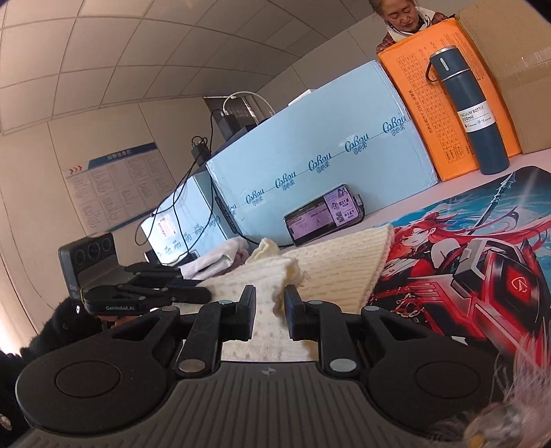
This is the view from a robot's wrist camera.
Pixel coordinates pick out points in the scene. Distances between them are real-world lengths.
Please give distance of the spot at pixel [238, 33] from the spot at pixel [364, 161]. 113.5 in.
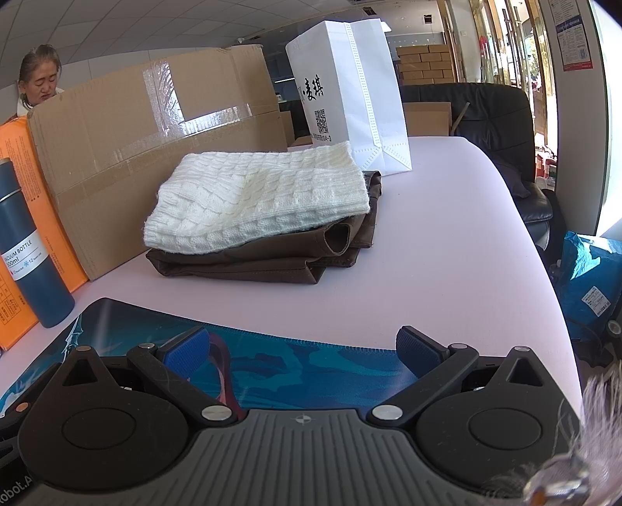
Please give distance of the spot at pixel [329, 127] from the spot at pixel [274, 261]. 12.1 in.
